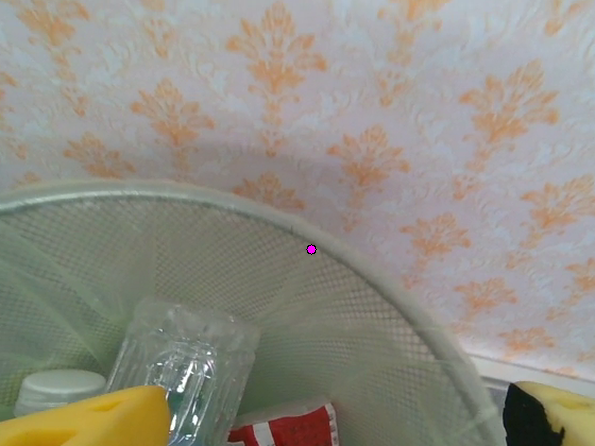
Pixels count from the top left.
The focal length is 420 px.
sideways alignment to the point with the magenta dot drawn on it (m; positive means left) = 0.01
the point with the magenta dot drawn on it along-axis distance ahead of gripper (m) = 0.09
